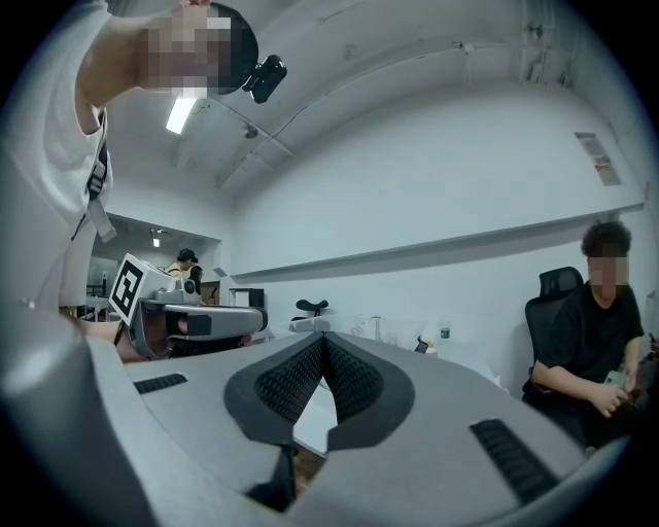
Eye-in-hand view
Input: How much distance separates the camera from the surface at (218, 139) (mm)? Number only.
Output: 1709
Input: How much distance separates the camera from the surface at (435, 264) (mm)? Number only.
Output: 1021
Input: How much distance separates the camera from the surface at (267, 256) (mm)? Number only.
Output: 1980
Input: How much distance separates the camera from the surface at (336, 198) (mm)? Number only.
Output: 1451
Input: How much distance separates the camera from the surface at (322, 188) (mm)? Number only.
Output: 1569
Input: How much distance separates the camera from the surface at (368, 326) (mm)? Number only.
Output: 819
